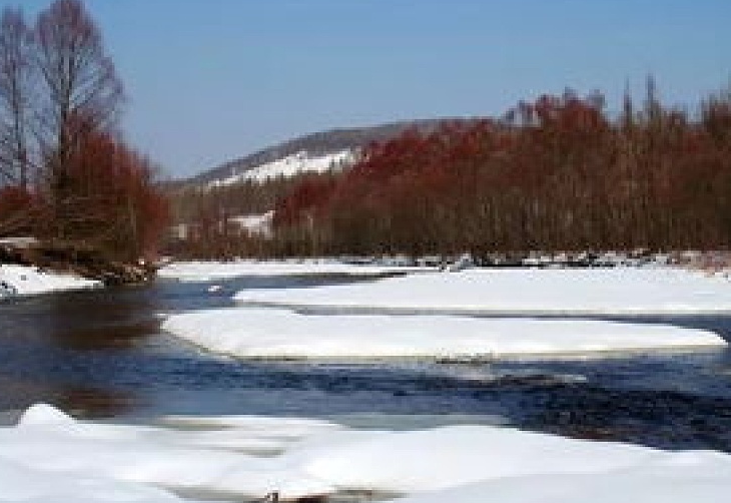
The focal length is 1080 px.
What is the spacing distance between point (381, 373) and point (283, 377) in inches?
67.8

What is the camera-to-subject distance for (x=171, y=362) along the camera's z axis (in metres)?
21.0

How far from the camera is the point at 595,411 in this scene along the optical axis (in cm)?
1466

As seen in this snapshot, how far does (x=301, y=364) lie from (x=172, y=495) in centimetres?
1216

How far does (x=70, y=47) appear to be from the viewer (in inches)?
2140

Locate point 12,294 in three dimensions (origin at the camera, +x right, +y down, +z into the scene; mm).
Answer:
(-14726, 1776, 45122)

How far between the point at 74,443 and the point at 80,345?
48.9 feet

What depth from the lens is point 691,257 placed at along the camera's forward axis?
62.8m

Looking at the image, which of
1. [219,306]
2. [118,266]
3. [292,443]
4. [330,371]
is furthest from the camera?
[118,266]

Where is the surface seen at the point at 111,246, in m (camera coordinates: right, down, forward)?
(-12.82, -0.23, 54.59)

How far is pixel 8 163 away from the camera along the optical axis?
52.9 m

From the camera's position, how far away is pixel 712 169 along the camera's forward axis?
247 feet

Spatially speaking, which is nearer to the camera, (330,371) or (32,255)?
(330,371)

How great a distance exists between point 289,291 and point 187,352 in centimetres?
1820

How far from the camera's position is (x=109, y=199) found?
5551 cm

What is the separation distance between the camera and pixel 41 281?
48311 millimetres

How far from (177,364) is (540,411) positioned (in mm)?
8518

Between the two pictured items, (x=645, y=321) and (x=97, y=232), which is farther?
(x=97, y=232)

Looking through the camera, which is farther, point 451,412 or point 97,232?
point 97,232

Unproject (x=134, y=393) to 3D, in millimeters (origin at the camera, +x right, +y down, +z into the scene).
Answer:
(-3623, 2224, 16958)

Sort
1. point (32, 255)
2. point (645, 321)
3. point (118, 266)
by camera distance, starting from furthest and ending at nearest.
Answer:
point (118, 266)
point (32, 255)
point (645, 321)

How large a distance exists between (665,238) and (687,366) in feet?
188

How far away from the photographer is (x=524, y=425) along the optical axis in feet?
44.0
